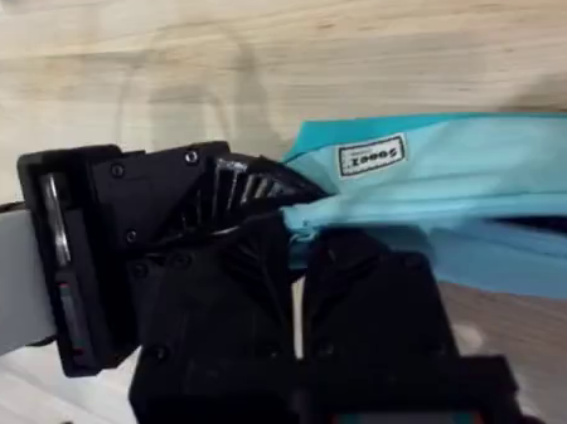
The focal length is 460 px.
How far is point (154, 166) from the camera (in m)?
0.180
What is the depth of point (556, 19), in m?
0.255
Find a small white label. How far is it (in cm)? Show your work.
Position in the image: (372, 160)
Edge pixels: (337, 163), (405, 149)
Span in pixels = sqrt((405 - 337)**2 + (163 - 149)**2) = 69 px
True span ~ 3.1 cm
Distance from the camera = focal length * true span / span in pixels = 460 * 3.1 / 69 = 20.7 cm
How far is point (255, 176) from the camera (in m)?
0.181
